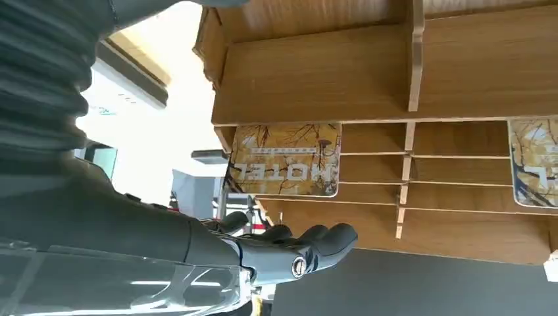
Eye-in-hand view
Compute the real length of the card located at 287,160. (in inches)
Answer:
About 2.1 inches
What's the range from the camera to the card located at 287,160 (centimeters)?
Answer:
About 13.2 centimeters
